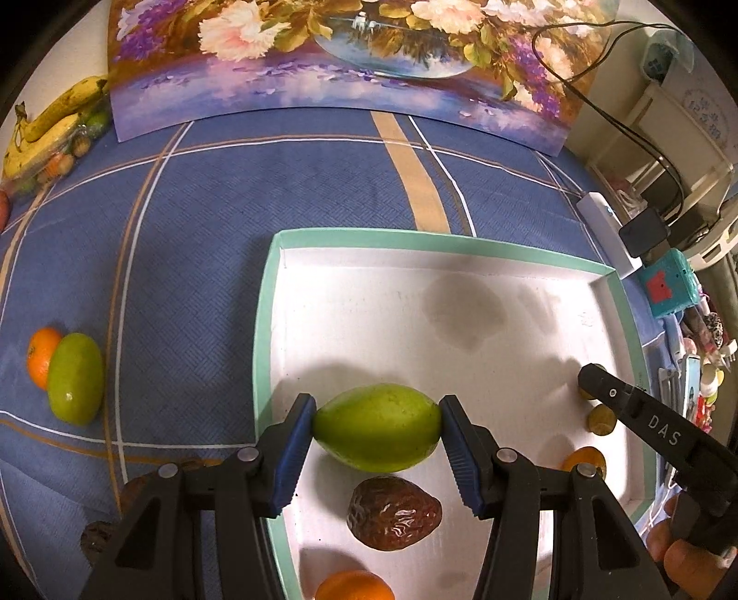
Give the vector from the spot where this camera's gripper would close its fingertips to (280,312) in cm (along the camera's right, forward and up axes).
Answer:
(-4.6, 0.6, 4.1)

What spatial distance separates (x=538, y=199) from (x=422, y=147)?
13.6cm

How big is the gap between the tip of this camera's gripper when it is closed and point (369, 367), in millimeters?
17

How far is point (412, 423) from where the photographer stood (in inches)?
3.86

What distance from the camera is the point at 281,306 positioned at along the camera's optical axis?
0.451 ft

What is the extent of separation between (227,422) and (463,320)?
5.51 inches

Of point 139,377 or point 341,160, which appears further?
point 341,160

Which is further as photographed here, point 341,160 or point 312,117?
point 312,117

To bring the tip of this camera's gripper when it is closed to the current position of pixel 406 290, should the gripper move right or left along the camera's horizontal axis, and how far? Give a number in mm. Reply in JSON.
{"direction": "right", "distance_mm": 19}

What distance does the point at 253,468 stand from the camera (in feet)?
0.221

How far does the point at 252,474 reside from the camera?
6.7 centimetres

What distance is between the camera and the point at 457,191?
7.86 inches

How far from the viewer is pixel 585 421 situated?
0.157 m

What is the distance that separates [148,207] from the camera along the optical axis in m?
0.142

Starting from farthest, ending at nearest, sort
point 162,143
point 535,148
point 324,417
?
1. point 535,148
2. point 162,143
3. point 324,417

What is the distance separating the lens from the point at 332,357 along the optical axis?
13.8cm

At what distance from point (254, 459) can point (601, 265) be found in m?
0.278

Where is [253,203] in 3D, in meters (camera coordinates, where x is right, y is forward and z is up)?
(-0.077, 0.159, 0.078)

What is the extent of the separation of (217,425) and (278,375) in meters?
0.040

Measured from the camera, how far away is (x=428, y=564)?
0.107 m

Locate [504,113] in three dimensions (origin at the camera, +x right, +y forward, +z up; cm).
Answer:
(16.2, 24.9, 25.9)

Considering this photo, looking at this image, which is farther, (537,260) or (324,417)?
(537,260)

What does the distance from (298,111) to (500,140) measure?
0.810 feet

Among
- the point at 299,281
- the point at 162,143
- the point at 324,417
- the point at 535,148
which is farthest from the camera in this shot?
the point at 535,148

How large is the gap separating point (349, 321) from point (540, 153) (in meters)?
0.391

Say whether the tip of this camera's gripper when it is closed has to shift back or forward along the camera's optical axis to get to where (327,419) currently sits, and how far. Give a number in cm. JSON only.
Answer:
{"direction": "back", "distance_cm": 2.9}

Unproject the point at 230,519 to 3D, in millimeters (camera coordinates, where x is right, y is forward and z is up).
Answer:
(-33, 49, -46)
